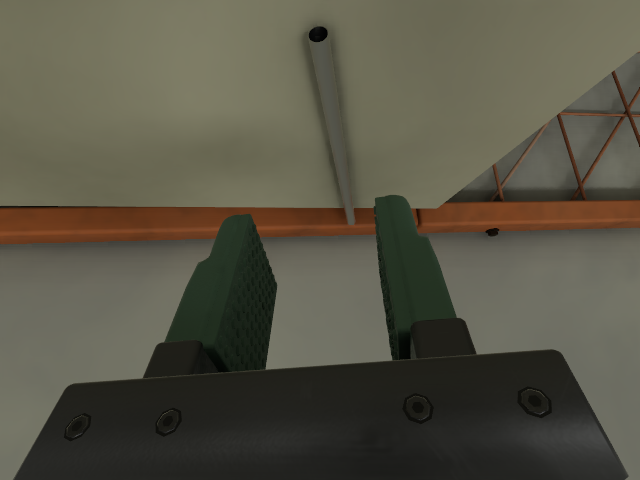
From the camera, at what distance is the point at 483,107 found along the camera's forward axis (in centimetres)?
19.3

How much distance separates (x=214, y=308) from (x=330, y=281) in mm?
274

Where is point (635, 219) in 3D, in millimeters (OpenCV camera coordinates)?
(352, -23, 399)

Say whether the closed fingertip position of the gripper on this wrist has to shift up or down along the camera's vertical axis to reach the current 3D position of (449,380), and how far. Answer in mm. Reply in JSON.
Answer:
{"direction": "down", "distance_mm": 21}

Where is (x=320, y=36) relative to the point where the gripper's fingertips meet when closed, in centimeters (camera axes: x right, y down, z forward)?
(0.0, -8.3, 1.0)

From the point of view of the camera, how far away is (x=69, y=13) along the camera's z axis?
0.411 ft

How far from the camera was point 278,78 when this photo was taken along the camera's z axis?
0.531 ft

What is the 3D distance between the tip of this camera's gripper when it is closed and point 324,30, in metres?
0.083

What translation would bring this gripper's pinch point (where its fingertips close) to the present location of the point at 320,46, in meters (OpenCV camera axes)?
(0.000, -0.076, 0.005)

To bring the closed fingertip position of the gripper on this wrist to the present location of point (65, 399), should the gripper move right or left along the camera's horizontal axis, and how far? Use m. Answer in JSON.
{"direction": "left", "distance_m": 0.050}

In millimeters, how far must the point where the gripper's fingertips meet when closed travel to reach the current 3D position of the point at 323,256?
238

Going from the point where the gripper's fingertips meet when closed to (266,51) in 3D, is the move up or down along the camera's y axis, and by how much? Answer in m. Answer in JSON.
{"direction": "up", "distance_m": 0.080}

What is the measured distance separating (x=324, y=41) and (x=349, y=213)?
0.599ft

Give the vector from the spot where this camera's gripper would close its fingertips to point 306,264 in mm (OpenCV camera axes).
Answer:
(-14, 23, 232)

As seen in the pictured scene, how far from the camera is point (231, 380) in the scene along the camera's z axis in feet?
0.221

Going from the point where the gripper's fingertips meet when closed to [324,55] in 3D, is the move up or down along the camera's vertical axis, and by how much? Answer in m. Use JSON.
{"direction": "up", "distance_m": 0.075}

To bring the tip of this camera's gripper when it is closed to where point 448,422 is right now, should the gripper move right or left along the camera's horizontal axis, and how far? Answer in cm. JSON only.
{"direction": "right", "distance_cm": 2.0}

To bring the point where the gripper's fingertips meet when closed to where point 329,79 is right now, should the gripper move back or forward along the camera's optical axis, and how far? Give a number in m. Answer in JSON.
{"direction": "forward", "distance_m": 0.023}

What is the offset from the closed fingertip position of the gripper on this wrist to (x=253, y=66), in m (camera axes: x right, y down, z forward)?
(-0.029, -0.077, 0.023)
